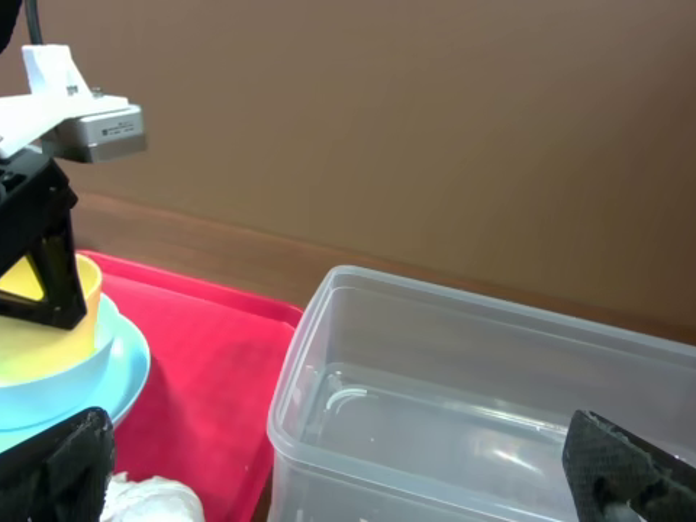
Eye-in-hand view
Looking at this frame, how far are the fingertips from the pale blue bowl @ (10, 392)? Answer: 24.8 cm
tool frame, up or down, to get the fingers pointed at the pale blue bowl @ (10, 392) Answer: down
